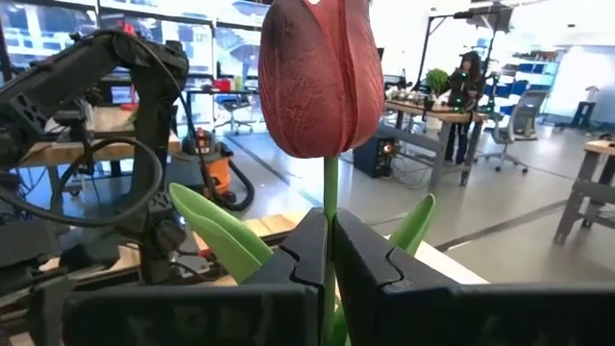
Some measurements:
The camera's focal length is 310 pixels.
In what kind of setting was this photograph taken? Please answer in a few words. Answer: A bright robotics laboratory or workshop.
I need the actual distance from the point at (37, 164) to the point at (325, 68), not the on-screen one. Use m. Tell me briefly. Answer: Around 1.53m, point to point.
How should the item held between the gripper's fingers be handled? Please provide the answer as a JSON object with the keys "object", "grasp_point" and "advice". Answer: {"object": "tulip", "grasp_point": "stem", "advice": "Hold the stem with light force and avoid pressing on the petals or leaves."}
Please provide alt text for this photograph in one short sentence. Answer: A robotic gripper holds a red tulip by its green stem in a workspace with a black robot arm, desks and a person in the background.
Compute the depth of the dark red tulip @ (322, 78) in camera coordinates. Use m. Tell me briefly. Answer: The camera is 0.09m from the dark red tulip @ (322, 78).
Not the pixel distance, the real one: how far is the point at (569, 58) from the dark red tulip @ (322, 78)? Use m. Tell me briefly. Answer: Just about 6.27m.
